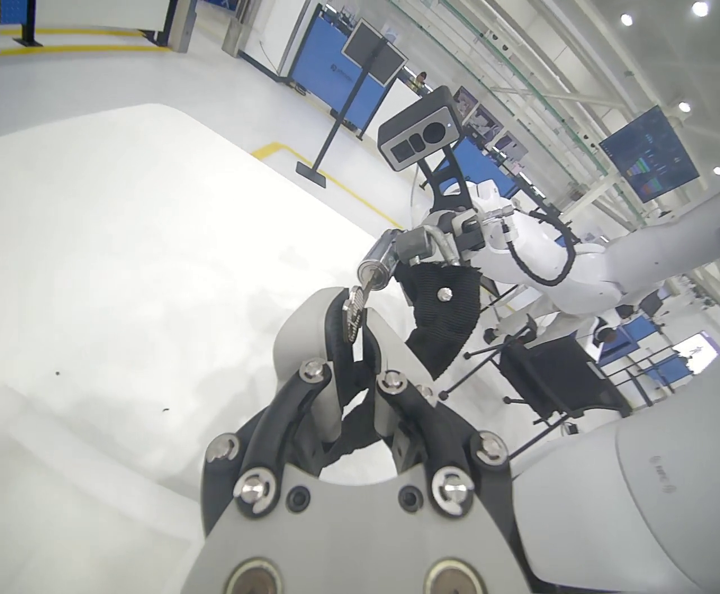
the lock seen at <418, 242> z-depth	14.3cm
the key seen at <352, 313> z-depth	12.6cm
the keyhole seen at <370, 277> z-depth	14.3cm
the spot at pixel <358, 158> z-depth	358.0cm
